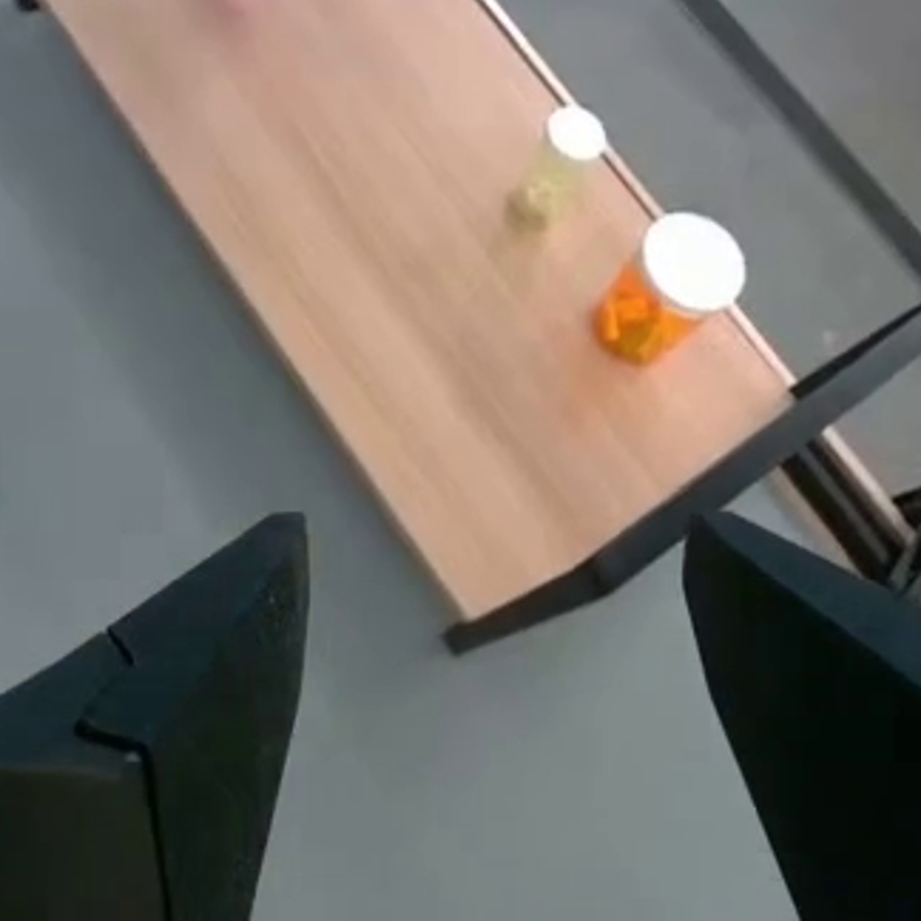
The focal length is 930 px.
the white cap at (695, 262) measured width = 0.045 meters.
